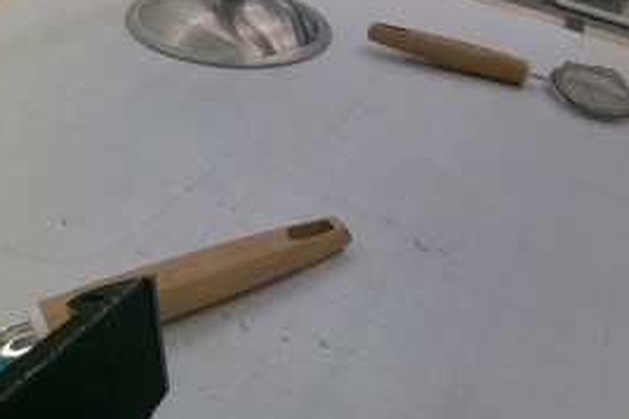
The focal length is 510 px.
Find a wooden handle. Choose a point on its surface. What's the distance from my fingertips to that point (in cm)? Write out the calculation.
Where the fingertips would meet: at (402, 304), depth ≈ 11.4 cm
Wooden handle: at (460, 55), depth ≈ 37.1 cm
Ahead = object depth − fingertip depth = 37.1 − 11.4 = 25.7 cm
Right of the fingertips ≈ 6.5 cm
Down from the fingertips ≈ -16.4 cm
Total distance = √(ahead² + right² + down²) = √(25.7² + 6.5² + (-16.4)²) = 31.2 cm
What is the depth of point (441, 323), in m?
0.209
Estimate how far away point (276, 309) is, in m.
0.201
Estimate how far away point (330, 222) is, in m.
0.221
